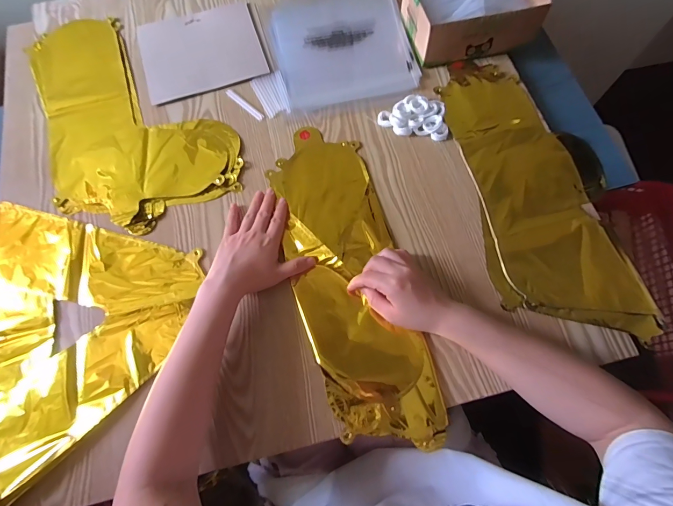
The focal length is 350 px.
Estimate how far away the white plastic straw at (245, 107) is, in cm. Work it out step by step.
Edge pixels: (226, 90), (263, 119)
Real size ≈ 7.2 cm
Size in pixels = sqrt((263 - 226)^2 + (119 - 90)^2) = 47 px
Distance from the camera = focal length * real size / size in pixels = 350 * 7.2 / 47 = 53.6 cm
